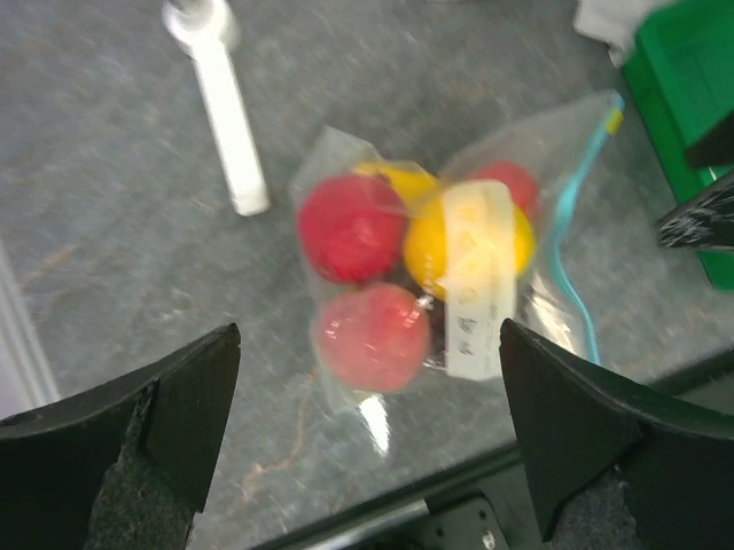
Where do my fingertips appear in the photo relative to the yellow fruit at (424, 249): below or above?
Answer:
In the photo, the fingertips are below the yellow fruit at (424, 249).
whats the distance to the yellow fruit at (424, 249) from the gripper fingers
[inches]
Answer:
Around 4.8 in, I'd say.
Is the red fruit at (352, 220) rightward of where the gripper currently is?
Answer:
no
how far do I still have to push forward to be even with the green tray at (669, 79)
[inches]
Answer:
Close to 9.8 in.
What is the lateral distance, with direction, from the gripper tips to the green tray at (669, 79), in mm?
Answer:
From here, 226 mm right.
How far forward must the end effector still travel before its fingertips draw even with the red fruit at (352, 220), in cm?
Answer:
It's 12.3 cm.
